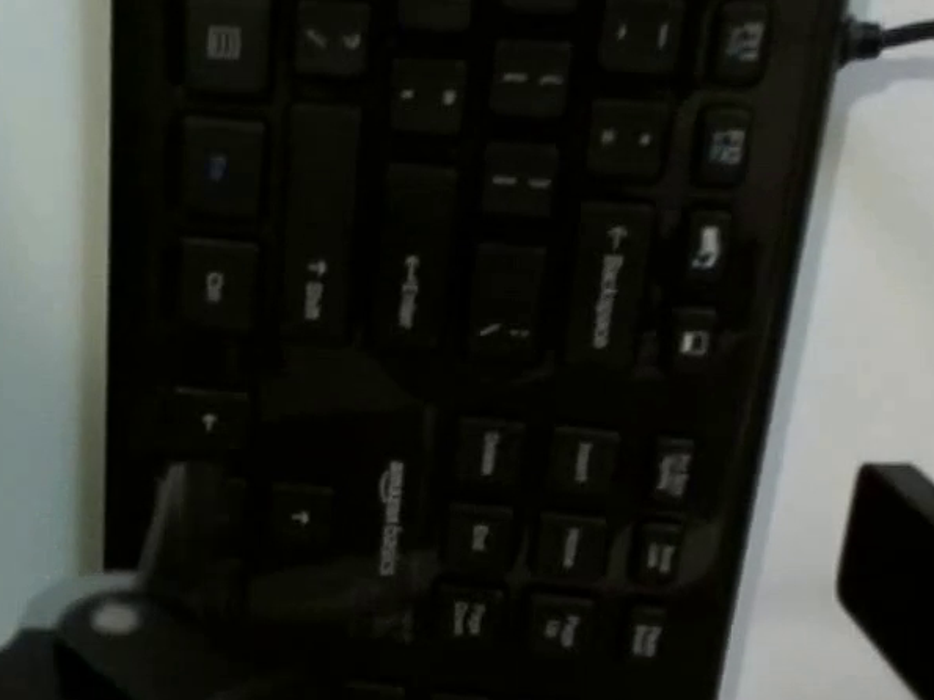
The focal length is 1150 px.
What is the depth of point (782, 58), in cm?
20.8
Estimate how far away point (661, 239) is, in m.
0.22
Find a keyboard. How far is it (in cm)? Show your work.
Position in the image: (482, 27)
Endpoints: (109, 282), (791, 292)
Apparent size = sqrt((791 - 109)^2 + (292 - 282)^2) = 682 px
Actual size ≈ 13.4 cm
Depth = focal length * actual size / apparent size = 1150 * 13.4 / 682 = 22.6 cm
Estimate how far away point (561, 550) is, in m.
0.24
